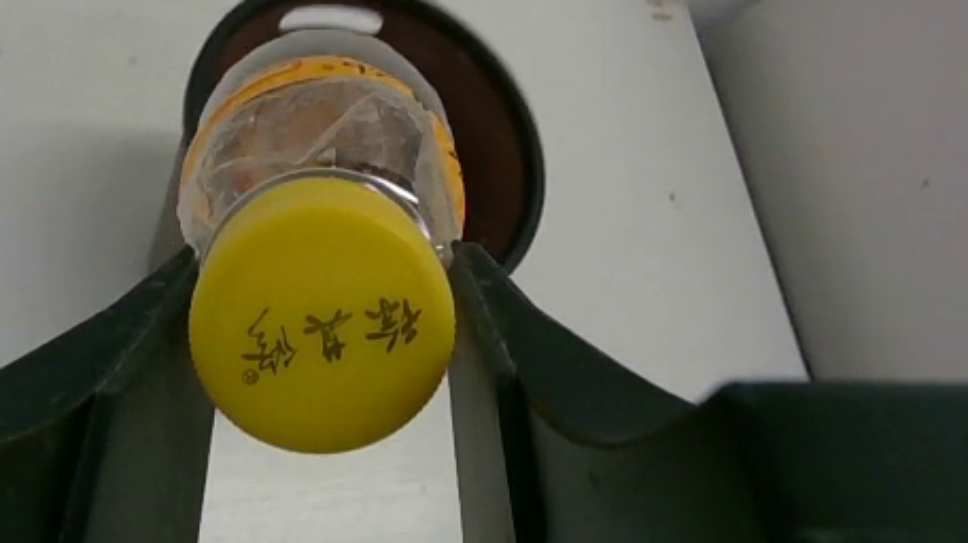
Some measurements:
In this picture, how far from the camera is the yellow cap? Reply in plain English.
The camera is 4 inches from the yellow cap.

